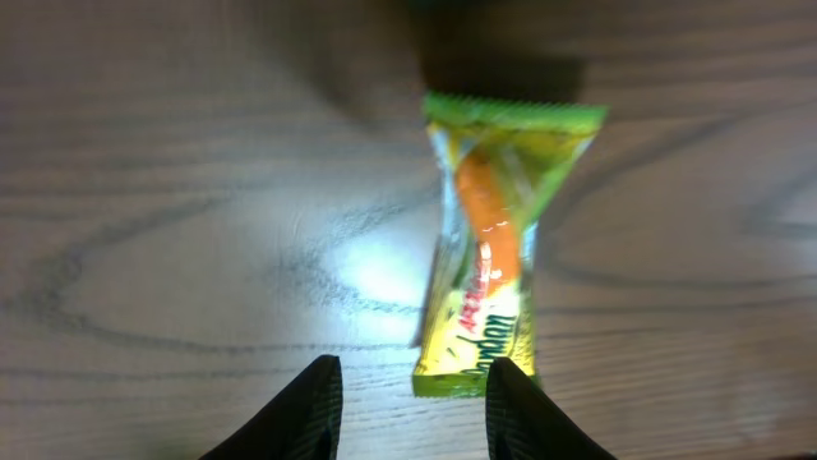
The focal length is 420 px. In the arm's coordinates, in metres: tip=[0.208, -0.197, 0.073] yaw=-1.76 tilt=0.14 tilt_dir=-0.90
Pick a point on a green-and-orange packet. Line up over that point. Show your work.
Green-and-orange packet: at (508, 145)
Spot straight below the gripper: (392, 245)
Offset right in the image ≈ 0.035 m
Offset up in the image ≈ 0.044 m
Image right, in the arm's axes = (cos(yaw), sin(yaw)) = (cos(-1.76), sin(-1.76)) = (-0.188, -0.982)
Image up, in the arm's axes = (-sin(yaw), cos(yaw)) = (0.982, -0.188)
Move = offset right × image right + offset up × image up = 0.035 × (-0.188, -0.982) + 0.044 × (0.982, -0.188) = (0.037, -0.043) m
New position = tip + move = (0.208, -0.197) + (0.037, -0.043) = (0.245, -0.240) m
Length of the move = √(0.037² + (-0.043)²) = 0.057 m
Lined up to begin with (within 0.02 m)? 0.057 ≥ 0.02, so no
